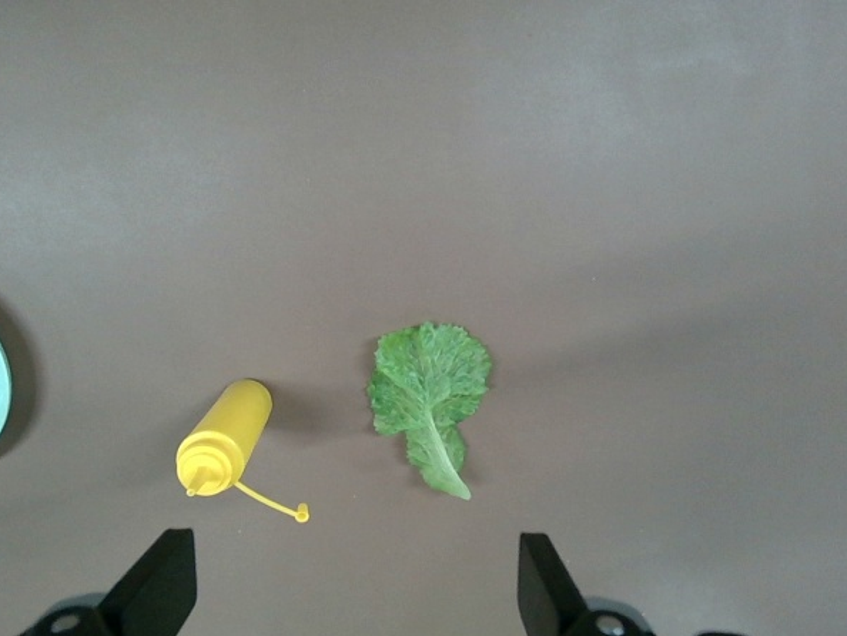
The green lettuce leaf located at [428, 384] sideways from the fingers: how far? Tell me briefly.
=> Probably 42 millimeters right.
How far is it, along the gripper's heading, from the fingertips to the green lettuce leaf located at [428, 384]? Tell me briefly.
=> Around 349 millimeters forward.
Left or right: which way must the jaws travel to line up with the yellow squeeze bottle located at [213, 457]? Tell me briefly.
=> From what I can see, left.
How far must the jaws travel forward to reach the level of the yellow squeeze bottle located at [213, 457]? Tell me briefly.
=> It's 211 millimeters.
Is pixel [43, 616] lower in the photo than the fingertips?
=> Yes.
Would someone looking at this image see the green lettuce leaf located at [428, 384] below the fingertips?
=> No.
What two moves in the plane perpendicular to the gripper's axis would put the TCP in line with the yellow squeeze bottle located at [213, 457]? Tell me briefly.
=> Shift 114 millimeters left and 42 millimeters down.
